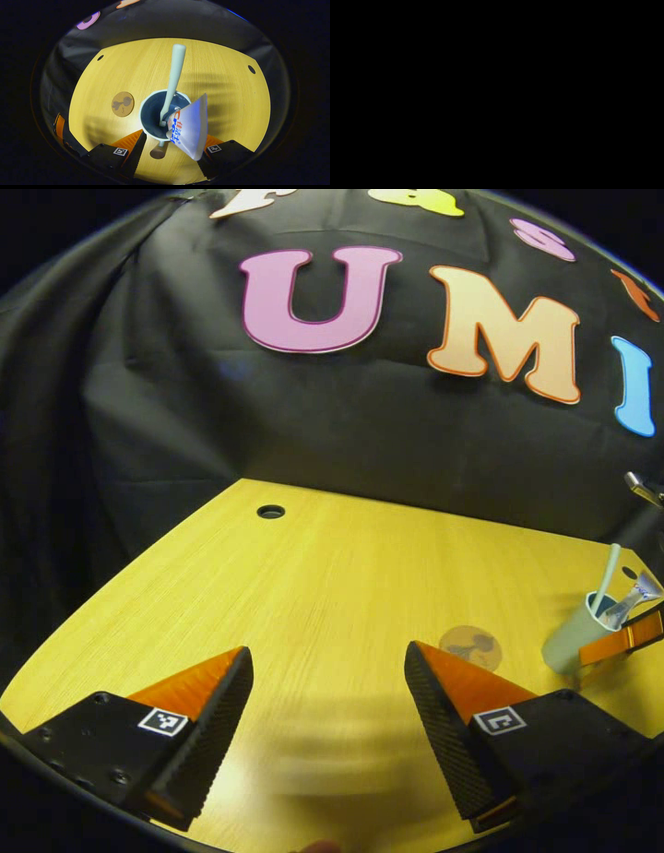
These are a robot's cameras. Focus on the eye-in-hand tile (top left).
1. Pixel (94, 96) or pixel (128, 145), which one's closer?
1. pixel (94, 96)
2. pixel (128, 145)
2
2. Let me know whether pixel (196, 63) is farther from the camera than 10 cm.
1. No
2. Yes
2
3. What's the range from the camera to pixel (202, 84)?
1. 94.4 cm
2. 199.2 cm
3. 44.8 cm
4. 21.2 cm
4
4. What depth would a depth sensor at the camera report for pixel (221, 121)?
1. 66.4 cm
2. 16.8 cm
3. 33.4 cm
2
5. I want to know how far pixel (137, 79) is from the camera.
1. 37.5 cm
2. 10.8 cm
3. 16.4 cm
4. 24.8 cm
4
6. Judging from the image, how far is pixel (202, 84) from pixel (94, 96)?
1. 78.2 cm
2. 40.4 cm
2
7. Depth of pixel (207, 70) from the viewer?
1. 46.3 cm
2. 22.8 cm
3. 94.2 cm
2
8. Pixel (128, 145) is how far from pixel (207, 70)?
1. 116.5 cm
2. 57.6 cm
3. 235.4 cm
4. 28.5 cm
4
